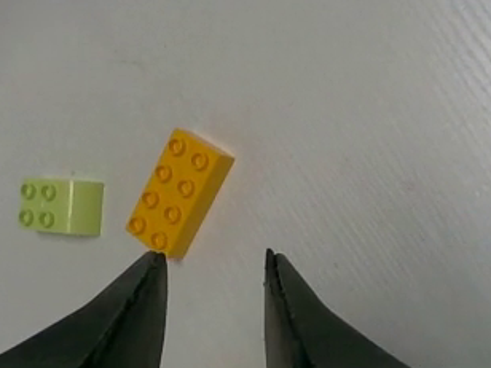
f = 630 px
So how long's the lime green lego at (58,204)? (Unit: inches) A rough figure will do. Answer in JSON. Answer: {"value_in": 2}
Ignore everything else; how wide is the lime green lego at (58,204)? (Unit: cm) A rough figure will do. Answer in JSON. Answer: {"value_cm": 3}
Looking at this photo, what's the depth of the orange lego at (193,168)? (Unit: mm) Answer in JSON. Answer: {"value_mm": 327}
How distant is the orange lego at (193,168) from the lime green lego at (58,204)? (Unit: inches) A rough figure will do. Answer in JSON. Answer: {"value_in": 4}
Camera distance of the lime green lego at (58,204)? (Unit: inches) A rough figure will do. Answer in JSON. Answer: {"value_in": 14}
